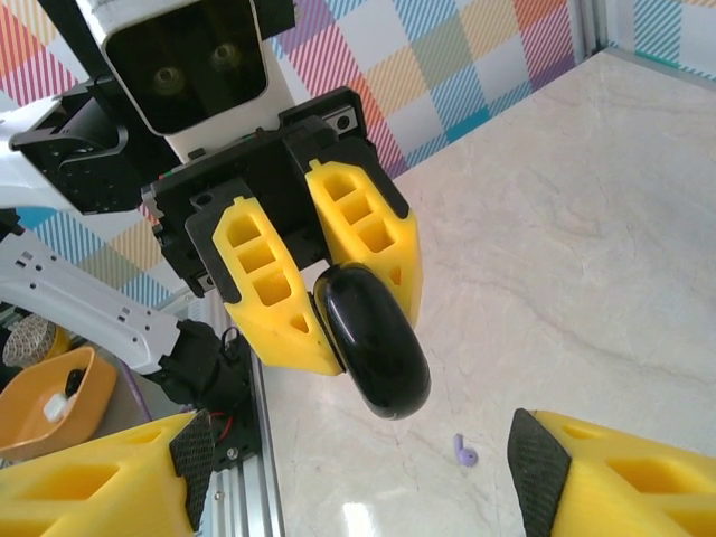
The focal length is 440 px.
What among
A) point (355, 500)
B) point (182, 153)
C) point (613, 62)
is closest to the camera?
point (182, 153)

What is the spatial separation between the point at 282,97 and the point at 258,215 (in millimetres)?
59

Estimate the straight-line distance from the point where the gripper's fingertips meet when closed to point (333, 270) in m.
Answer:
0.05

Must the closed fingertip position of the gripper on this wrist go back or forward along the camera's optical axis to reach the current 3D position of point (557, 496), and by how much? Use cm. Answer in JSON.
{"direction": "back", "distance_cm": 2.1}

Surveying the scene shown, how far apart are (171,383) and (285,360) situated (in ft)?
1.47

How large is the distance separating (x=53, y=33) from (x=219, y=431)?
0.56m

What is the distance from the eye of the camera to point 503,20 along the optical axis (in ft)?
2.33

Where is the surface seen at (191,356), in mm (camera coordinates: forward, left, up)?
(541, 198, -106)

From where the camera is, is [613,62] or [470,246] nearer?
[470,246]

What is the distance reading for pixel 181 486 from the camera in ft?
0.26

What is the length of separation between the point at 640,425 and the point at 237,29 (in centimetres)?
42.8

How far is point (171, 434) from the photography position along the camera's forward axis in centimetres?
7.8

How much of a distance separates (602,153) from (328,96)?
534mm

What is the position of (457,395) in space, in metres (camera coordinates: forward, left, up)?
(0.470, -0.112, -0.134)

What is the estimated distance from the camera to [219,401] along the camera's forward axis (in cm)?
56.6

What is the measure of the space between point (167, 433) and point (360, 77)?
710 millimetres

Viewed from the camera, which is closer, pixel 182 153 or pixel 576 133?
pixel 182 153

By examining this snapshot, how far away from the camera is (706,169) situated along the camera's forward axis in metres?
0.50

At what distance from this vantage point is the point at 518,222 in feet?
1.90

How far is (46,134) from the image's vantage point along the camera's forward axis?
0.24 metres

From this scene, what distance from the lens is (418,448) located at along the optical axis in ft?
1.49

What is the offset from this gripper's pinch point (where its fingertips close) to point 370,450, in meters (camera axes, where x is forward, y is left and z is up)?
(0.385, -0.018, -0.161)

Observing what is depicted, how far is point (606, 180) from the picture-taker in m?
0.55

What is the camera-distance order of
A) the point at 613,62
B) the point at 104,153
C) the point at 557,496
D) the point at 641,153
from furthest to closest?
the point at 613,62 → the point at 641,153 → the point at 104,153 → the point at 557,496

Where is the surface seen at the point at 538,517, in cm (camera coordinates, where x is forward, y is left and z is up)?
(8.0, -3.4, -4.5)

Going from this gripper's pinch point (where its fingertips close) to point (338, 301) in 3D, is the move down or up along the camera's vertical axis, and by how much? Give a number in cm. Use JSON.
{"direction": "up", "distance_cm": 2.7}

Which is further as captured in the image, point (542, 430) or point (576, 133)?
point (576, 133)
